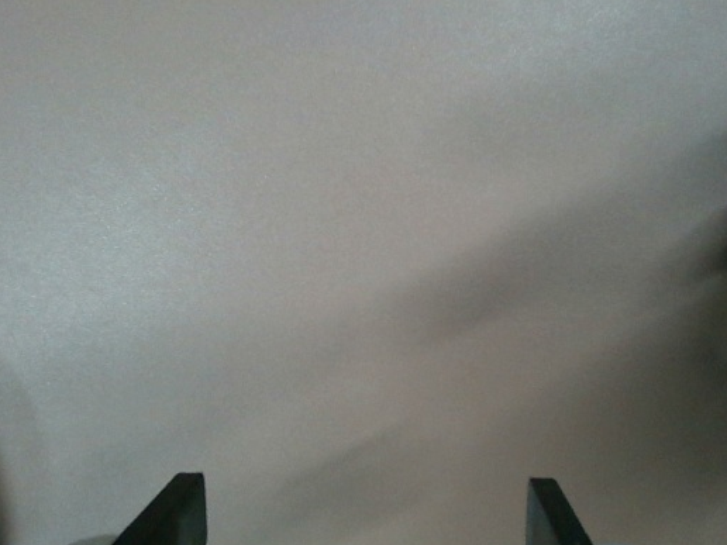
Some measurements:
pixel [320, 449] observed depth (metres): 0.27
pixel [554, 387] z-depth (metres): 0.26
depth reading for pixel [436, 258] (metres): 0.25
